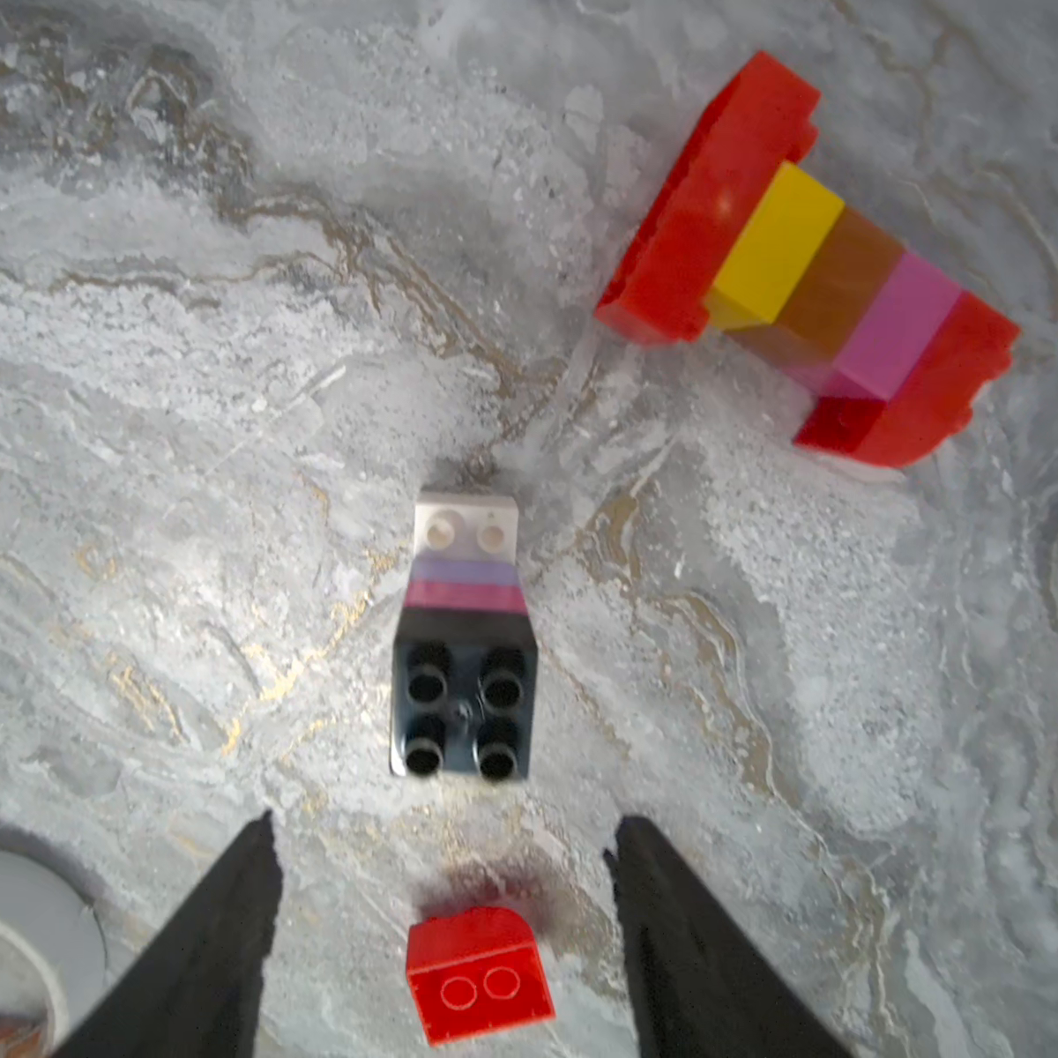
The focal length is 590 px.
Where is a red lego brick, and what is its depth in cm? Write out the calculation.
Pixel: (475, 972)
Opposite edges: (411, 989), (539, 957)
Size in the image = sqrt((539 - 411)**2 + (989 - 957)**2) = 132 px
Actual size ~ 4.9 cm
Distance = focal length * actual size / size in the image = 590 * 4.9 / 132 = 21.9 cm
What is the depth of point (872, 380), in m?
0.16
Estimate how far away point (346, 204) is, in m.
0.18
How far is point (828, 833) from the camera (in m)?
0.22
